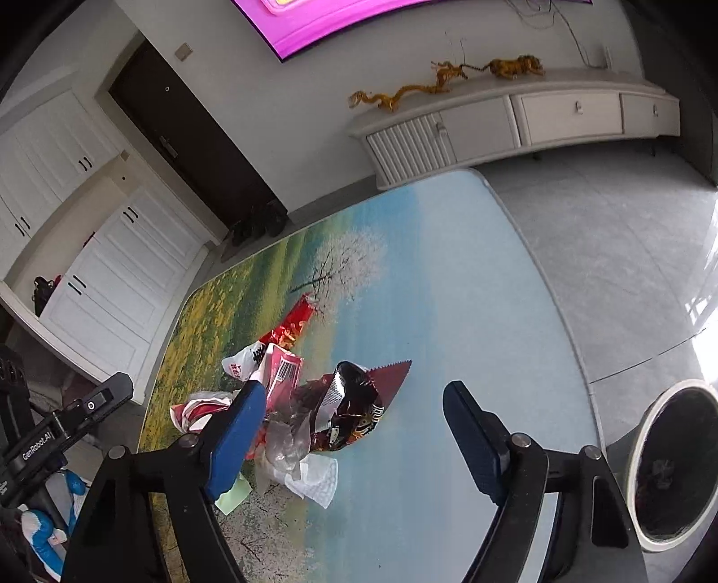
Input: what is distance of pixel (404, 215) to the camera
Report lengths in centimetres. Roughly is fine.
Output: ~30 cm
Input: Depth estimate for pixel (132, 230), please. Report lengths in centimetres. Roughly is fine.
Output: ~151 cm
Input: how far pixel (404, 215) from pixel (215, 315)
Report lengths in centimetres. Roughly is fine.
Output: ~31 cm
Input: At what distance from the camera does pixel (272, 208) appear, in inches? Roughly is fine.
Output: ~64 in
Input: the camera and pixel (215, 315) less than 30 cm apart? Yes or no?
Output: no
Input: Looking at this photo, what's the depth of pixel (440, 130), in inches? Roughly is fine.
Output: ~32 in
